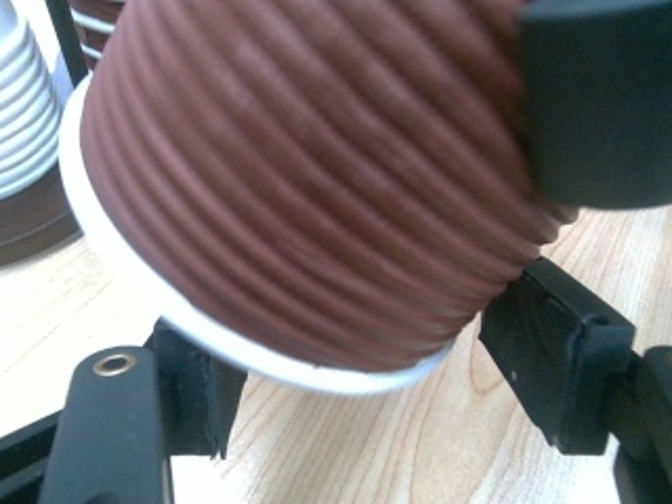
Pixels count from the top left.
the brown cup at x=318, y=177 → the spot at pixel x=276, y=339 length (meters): 0.025
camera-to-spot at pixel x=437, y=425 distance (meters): 0.147
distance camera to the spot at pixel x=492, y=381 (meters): 0.159
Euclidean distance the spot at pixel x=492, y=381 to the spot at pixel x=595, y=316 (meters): 0.101
